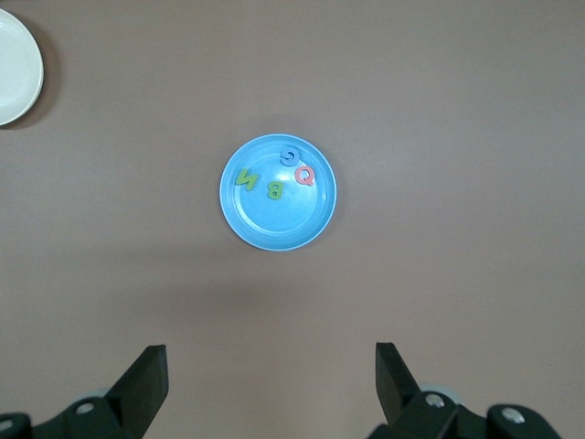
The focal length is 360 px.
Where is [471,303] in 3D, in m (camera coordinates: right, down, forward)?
(0.319, 0.149, 0.635)

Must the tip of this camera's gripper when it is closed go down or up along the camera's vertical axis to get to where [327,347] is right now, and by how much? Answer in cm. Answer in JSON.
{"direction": "down", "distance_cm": 17.1}

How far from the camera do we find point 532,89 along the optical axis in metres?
0.61

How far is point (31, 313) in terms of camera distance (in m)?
0.64

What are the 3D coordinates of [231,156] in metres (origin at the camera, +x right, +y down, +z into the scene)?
(-0.110, -0.112, 0.621)

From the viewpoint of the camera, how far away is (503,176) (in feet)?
2.03

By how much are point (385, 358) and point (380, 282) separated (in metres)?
0.52

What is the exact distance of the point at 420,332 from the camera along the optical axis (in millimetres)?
639

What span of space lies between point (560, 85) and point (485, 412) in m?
0.60

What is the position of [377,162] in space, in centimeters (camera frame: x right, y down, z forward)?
(14.6, -10.3, 62.0)

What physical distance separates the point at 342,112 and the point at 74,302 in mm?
588

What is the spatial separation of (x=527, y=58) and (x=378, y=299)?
493 millimetres

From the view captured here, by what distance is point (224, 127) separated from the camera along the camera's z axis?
0.62 meters

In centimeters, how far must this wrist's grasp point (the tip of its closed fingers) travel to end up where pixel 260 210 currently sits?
46.7

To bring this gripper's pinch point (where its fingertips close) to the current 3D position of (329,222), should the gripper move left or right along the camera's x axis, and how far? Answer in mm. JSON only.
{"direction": "right", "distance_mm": 72}

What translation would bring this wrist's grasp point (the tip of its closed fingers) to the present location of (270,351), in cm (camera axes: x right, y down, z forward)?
(-3.4, 17.8, 47.8)

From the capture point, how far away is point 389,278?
63.3 centimetres

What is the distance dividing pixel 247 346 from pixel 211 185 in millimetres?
297

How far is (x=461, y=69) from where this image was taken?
0.61 metres

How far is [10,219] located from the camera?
2.053 feet

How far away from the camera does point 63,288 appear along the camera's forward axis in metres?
0.63

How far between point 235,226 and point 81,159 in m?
0.30
